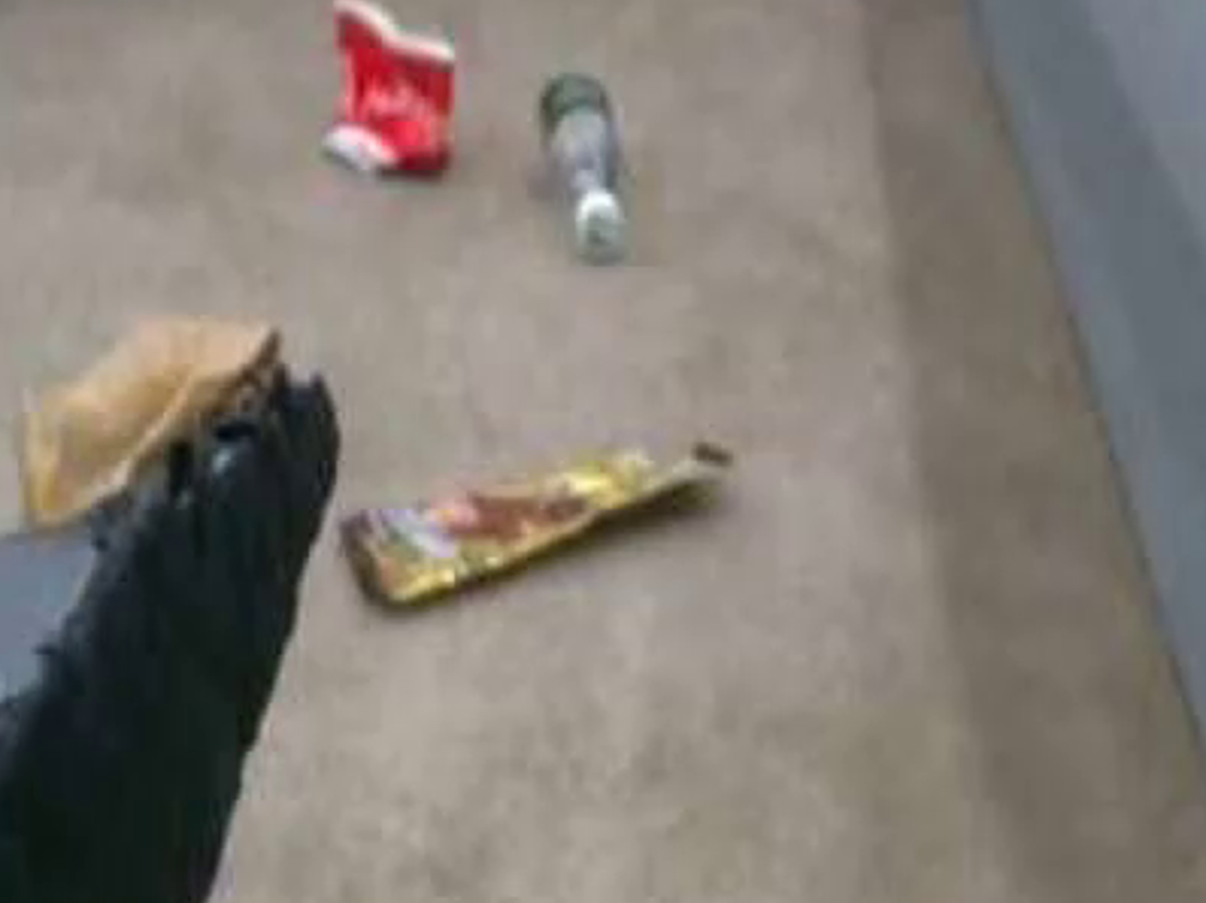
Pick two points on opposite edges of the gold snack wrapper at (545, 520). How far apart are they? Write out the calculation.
True size ≈ 22.0 cm
Edges: (352, 566), (717, 480)
Apparent size = √((717 − 352)² + (566 − 480)²) = 375 px
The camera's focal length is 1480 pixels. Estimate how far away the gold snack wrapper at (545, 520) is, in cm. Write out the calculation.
Distance = focal length × true size / apparent size = 1480 × 22.0 / 375 = 86.8 cm
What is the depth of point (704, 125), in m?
1.316
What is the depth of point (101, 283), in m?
1.005
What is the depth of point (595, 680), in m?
0.756
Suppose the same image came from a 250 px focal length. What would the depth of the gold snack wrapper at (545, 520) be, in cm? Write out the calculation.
Distance = focal length × true size / apparent size = 250 × 22.0 / 375 = 14.7 cm
